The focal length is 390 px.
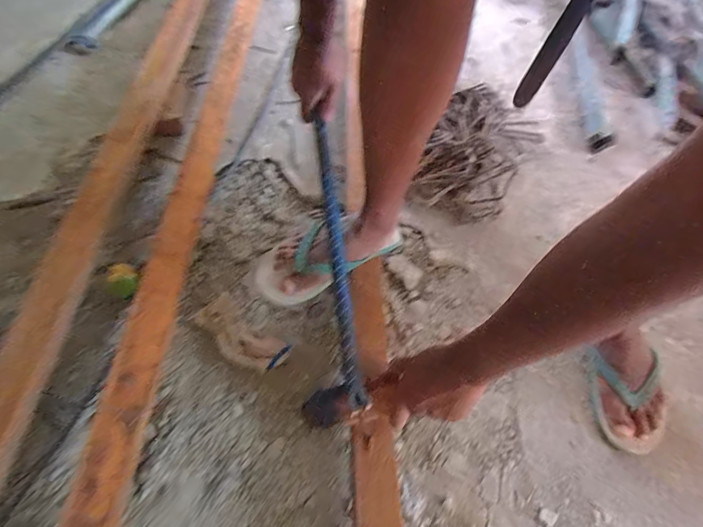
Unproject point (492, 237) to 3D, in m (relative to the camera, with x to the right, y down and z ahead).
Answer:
(0.293, -0.052, 0.811)

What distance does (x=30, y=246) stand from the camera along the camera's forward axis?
28.50 inches

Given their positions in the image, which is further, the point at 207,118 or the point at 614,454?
the point at 207,118

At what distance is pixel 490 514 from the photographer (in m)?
0.527

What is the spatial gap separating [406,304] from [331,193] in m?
0.265

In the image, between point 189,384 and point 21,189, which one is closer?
point 189,384

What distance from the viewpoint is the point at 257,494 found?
0.529m

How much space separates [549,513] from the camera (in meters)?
0.529

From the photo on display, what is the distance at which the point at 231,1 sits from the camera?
109.2 cm

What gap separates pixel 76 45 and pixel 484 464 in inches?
50.64

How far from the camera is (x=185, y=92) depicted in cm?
90.1

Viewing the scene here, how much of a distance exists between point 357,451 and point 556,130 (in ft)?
3.264

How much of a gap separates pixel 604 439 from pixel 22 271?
1008 millimetres

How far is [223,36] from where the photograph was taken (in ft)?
3.439

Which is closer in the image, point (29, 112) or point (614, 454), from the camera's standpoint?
point (614, 454)

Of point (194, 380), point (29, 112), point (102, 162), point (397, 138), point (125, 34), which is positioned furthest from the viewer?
point (125, 34)

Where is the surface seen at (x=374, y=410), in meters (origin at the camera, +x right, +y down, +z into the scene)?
(0.030, 0.189, 0.502)

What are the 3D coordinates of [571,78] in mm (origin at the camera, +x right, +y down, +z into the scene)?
(660, -553, 1179)

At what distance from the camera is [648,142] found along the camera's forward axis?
1.044m

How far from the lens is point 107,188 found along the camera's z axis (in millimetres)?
718

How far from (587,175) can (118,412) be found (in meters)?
1.046

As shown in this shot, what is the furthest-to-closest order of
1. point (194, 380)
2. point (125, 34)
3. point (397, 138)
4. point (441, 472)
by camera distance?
point (125, 34)
point (194, 380)
point (441, 472)
point (397, 138)

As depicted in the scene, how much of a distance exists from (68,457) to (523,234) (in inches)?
34.21
